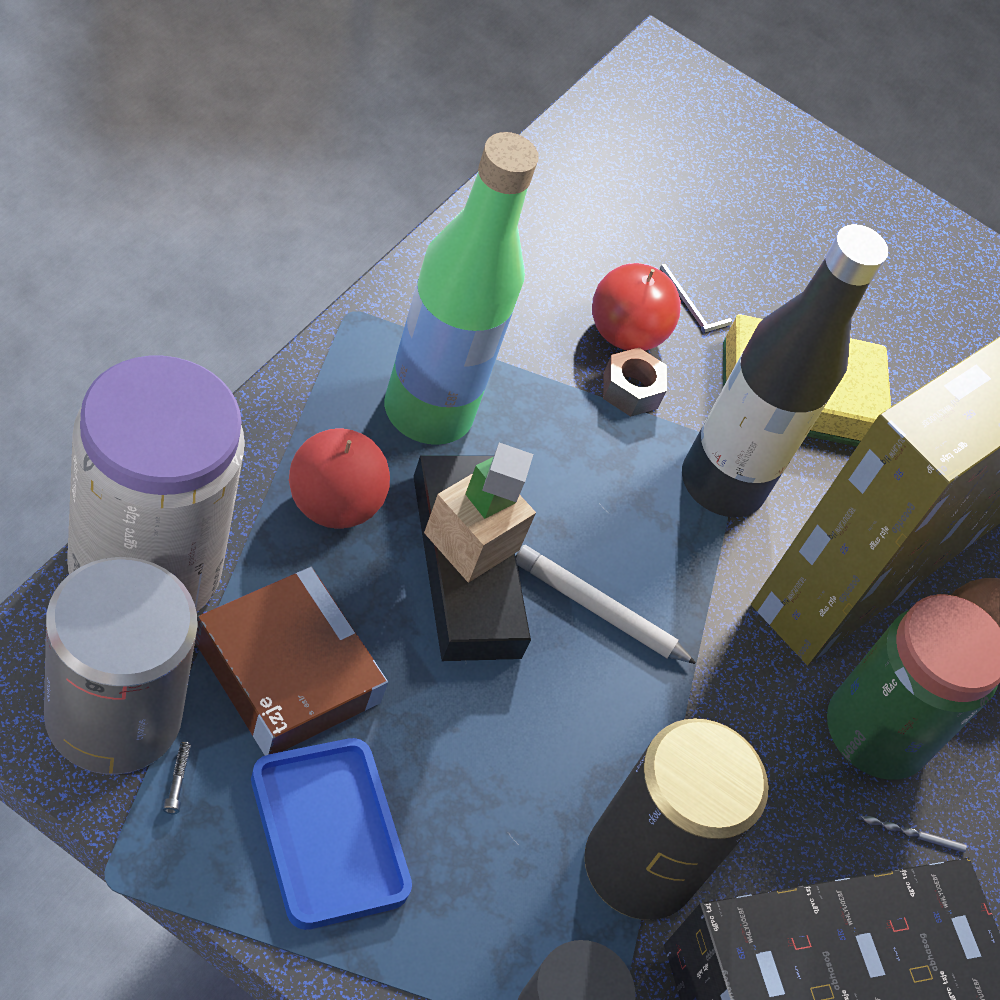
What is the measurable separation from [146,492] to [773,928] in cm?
39.4

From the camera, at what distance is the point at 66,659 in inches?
32.67

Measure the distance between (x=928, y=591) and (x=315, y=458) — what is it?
416 millimetres

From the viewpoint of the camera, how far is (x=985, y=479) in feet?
3.192

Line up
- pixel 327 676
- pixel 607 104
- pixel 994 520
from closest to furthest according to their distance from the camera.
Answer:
pixel 327 676, pixel 994 520, pixel 607 104

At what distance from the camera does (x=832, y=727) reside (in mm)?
1027

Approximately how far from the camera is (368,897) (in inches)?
35.70

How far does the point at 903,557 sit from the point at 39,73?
4.758ft

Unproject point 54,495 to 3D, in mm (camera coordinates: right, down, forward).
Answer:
(-456, -5, 1740)

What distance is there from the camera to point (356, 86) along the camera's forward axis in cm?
218.3

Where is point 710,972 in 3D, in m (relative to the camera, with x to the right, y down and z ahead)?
(0.109, 0.244, 0.879)

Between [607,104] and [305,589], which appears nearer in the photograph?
[305,589]

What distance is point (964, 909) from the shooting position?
0.917 m

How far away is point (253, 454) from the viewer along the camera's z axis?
1056 mm

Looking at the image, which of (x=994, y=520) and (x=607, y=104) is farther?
(x=607, y=104)

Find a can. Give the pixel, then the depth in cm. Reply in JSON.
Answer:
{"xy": [675, 818], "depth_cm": 84.3}

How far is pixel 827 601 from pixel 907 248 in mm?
397

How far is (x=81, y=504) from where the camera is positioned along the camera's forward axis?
89.5 centimetres

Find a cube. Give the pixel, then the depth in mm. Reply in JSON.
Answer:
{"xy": [507, 472], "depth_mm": 944}
